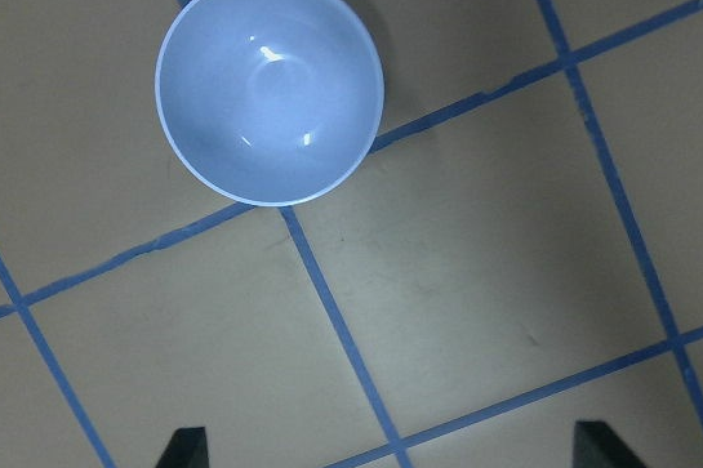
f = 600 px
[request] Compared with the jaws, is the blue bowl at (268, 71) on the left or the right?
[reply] left
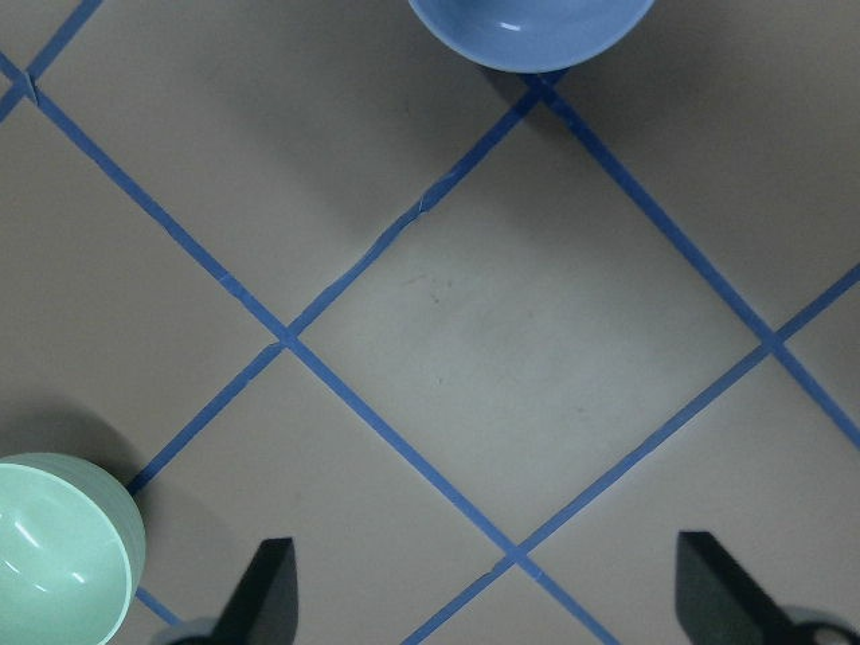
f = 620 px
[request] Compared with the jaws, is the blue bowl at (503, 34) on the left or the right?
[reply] right
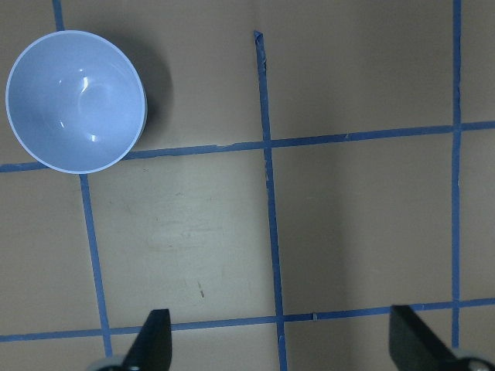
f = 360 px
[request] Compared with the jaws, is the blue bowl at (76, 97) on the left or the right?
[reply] left
